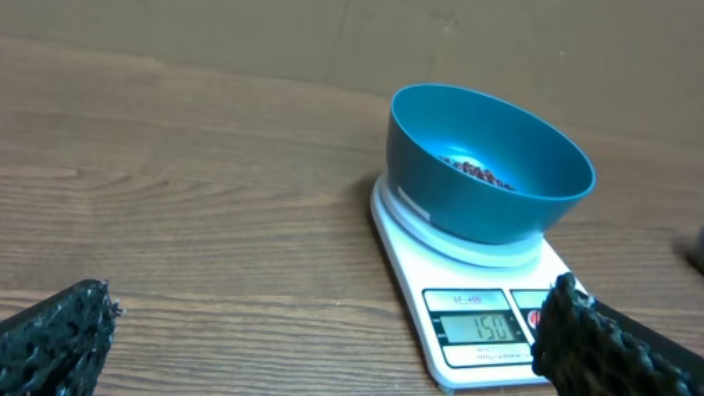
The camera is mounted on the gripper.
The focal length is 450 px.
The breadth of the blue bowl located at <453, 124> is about one hundred thirty-seven millimetres.
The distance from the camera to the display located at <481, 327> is three hundred three millimetres.
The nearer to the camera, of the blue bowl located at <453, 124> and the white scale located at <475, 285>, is the white scale.
